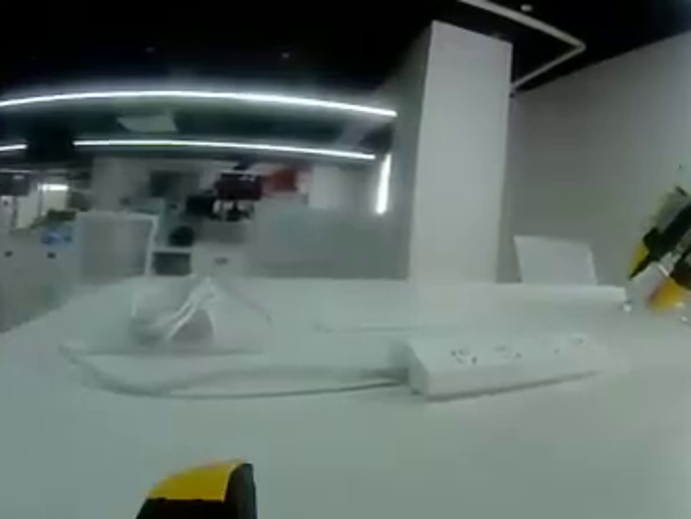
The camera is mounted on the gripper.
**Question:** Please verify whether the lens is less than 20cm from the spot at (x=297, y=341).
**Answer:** No

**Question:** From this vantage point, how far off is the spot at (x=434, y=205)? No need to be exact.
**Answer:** Approximately 293cm

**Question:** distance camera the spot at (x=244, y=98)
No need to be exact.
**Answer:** Approximately 410cm

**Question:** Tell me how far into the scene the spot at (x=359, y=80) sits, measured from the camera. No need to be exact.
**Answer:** Approximately 395cm

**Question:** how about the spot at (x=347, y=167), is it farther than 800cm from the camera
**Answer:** No

